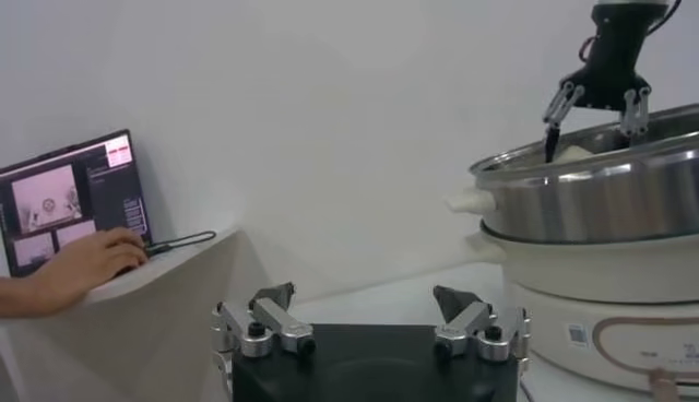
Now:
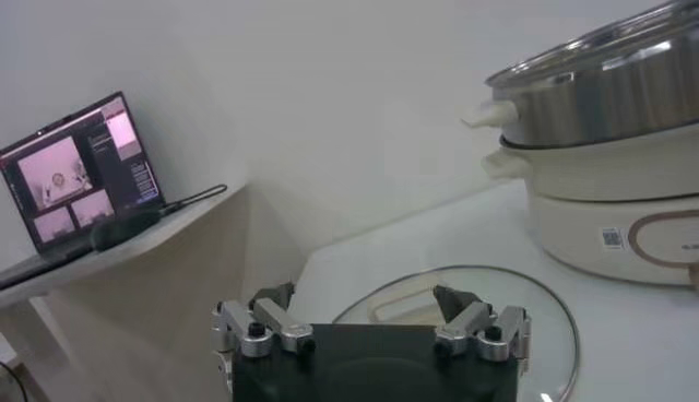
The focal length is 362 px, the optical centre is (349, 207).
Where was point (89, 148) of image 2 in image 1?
[86, 178]
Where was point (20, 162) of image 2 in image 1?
[14, 183]
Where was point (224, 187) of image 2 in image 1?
[213, 234]
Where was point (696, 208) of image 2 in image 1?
[652, 316]
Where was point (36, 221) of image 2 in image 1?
[17, 243]
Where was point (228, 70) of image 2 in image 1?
[234, 122]
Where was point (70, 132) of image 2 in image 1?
[71, 161]
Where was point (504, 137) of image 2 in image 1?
[483, 221]
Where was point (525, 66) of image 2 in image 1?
[507, 156]
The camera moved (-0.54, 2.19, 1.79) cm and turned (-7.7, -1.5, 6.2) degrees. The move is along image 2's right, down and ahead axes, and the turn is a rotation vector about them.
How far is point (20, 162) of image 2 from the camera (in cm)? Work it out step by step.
Match in image 1: (14, 183)
Lens distortion: small
Without the rotation = (14, 183) rotated by (7.7, 1.5, -6.2) degrees = (24, 170)
Parallax in y = 170 - 162 = 8 px, too small to triangulate
Depth ≈ 84.4 cm
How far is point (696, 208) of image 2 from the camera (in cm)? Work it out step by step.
Match in image 1: (652, 316)
Lens distortion: small
Without the rotation = (652, 316) rotated by (7.7, 1.5, -6.2) degrees = (668, 233)
Parallax in x = 668 - 696 = -28 px
Pixels from centre = 668 - 349 = 319 px
Depth = (focal length · move right - pixels from centre · move ahead) / parallax = (362 · (-0.54) - 319 · 1.79) / (-28) = (-195.48 - 571.01) / (-28) = -766.49 / (-28) = 27.4 cm
